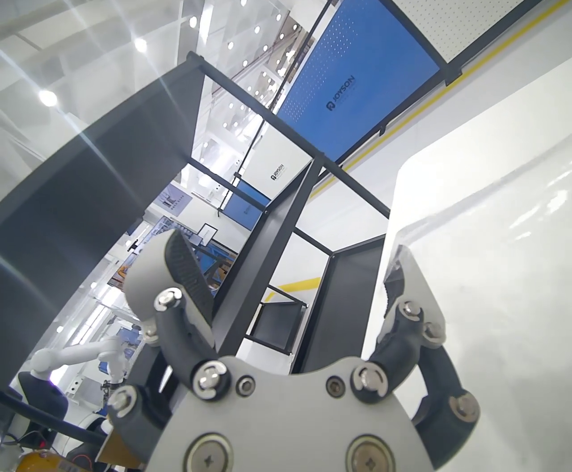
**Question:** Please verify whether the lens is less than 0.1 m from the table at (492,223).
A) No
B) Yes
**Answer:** A) No

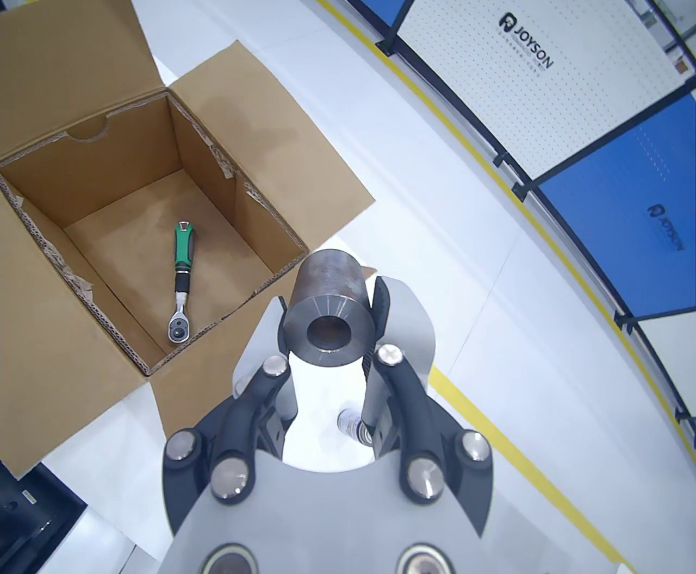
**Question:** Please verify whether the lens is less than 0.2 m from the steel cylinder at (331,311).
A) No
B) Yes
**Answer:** B) Yes

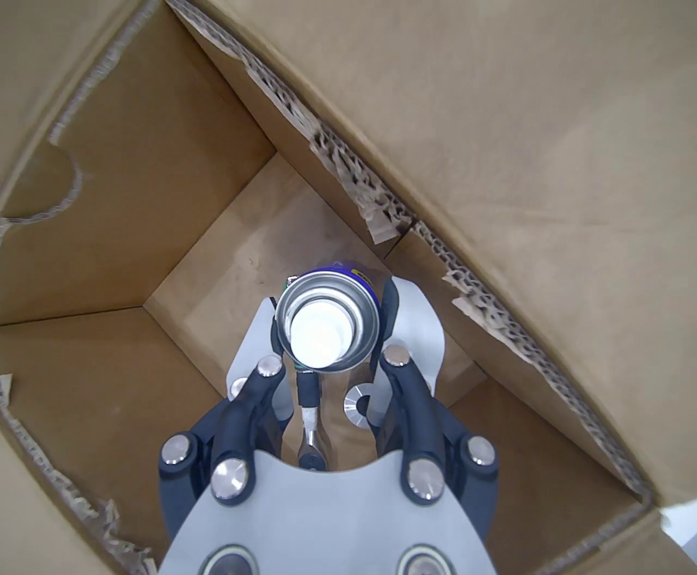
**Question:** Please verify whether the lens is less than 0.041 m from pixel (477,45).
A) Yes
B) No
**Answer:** B) No

